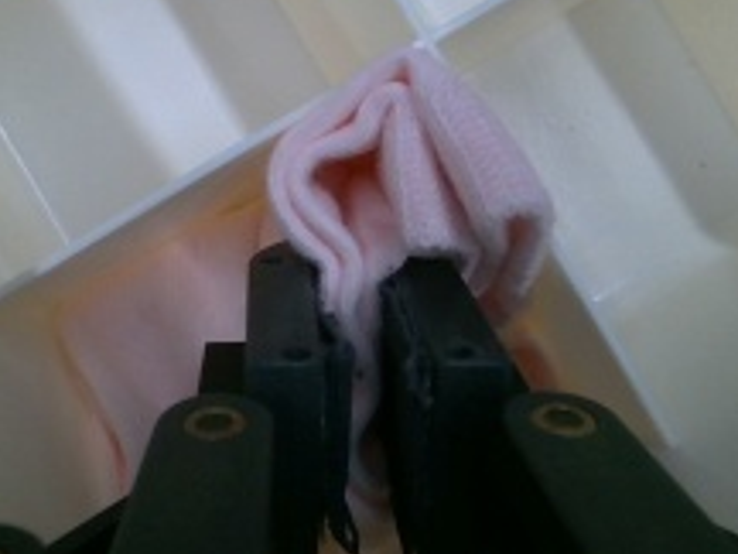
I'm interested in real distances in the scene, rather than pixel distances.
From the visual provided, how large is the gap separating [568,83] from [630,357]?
0.052 m

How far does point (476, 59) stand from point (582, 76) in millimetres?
22

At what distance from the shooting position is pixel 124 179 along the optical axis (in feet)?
0.419

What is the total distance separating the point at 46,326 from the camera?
0.405 ft

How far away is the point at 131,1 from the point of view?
0.420 ft

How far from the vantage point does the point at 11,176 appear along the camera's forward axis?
0.124 m

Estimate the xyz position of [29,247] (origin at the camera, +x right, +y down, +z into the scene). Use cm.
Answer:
(-6.0, -0.5, 12.4)

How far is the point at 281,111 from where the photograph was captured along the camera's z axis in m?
0.133

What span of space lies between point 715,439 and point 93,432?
11.1 cm

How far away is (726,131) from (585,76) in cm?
2.9

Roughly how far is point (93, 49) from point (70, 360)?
0.182 feet

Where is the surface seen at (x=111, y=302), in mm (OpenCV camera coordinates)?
(-45, 4, 124)

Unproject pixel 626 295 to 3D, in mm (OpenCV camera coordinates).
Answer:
(47, 3, 145)

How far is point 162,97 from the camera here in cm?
12.9

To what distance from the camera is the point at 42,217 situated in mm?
125

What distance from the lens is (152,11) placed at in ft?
0.422

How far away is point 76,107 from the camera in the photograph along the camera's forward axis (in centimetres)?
12.6

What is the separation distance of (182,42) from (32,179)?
1.43 inches
